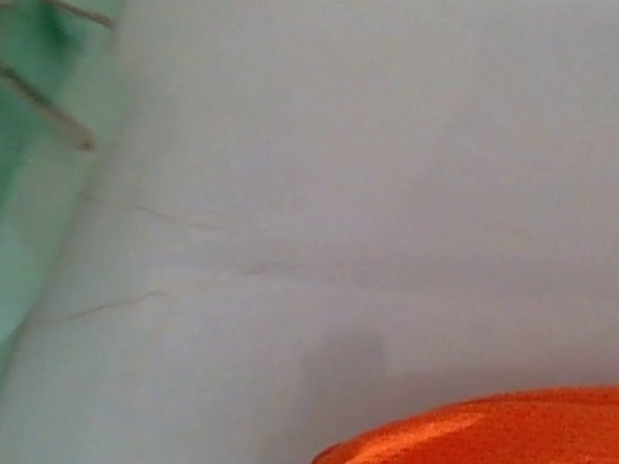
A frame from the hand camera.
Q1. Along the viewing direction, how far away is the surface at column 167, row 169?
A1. 23 centimeters.

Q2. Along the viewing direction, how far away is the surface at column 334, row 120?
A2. 23 centimeters.

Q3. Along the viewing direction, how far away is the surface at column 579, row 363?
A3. 21 centimeters.

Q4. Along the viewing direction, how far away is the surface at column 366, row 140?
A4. 23 centimeters.

